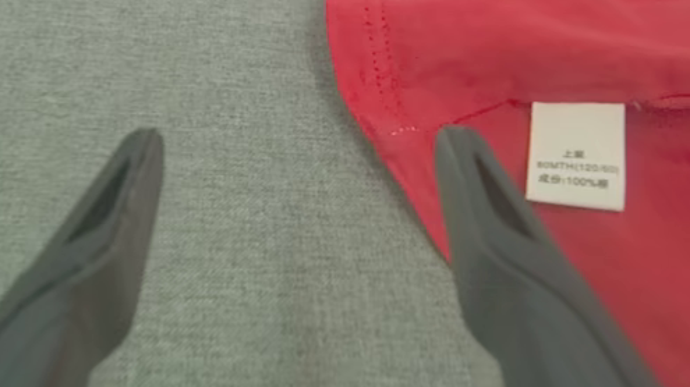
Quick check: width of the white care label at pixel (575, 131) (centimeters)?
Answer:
2.6 centimeters
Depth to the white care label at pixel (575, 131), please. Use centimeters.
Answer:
18.7 centimeters
